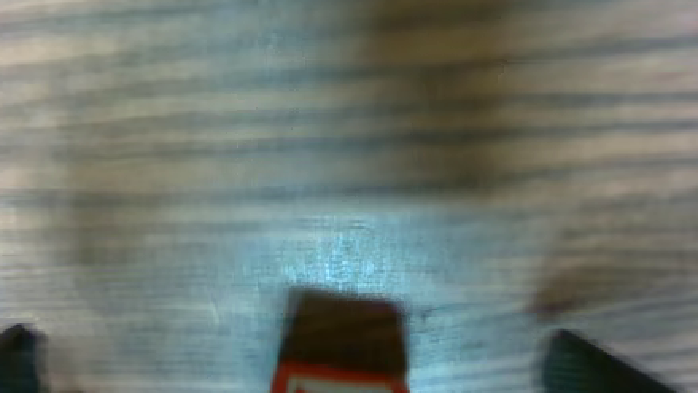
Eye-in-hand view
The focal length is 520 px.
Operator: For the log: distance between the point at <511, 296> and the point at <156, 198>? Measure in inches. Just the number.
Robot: 2.9
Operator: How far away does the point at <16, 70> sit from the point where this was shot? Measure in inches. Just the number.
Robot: 3.5
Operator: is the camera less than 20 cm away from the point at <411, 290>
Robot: yep
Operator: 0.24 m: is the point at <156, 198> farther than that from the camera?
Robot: nope
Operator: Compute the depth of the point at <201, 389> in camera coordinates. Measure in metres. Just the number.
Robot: 0.123
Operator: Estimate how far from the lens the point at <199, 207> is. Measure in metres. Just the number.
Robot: 0.100
